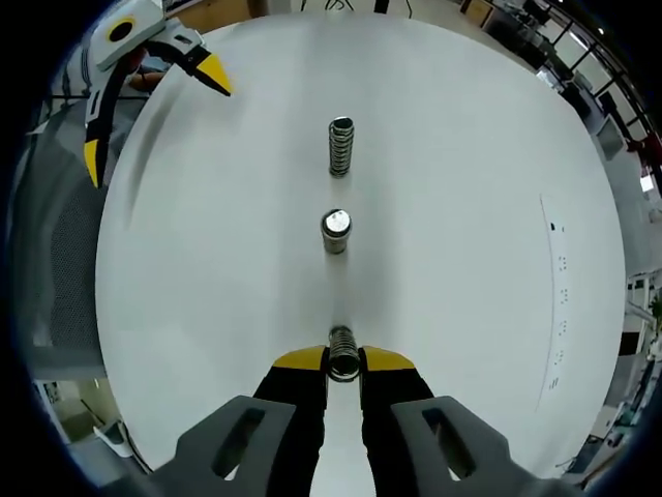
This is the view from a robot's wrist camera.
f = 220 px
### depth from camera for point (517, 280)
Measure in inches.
6.5

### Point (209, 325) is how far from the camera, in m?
0.145

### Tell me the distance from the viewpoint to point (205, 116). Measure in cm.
17.5

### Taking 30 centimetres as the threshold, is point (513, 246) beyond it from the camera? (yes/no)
no

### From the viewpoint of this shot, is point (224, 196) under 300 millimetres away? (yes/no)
yes

